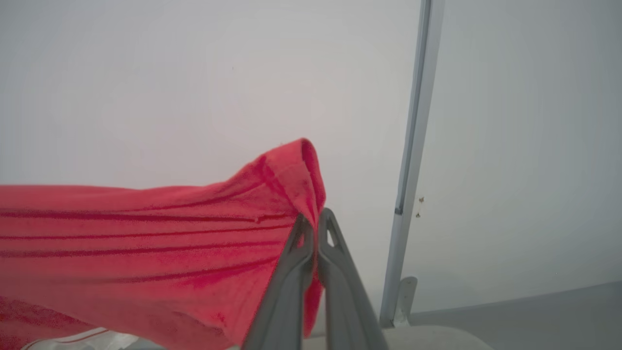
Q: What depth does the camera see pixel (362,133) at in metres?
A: 0.400
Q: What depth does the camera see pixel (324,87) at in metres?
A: 0.362
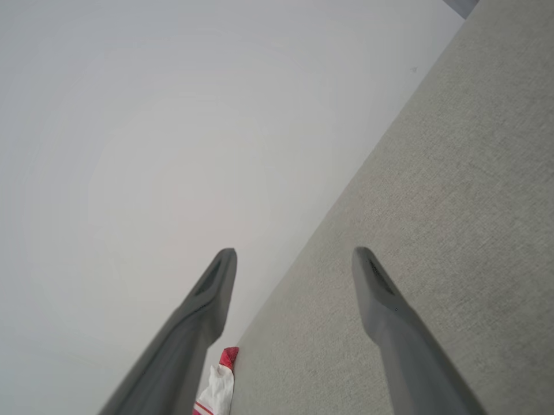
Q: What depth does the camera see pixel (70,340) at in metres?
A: 0.835
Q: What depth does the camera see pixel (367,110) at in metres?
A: 0.529
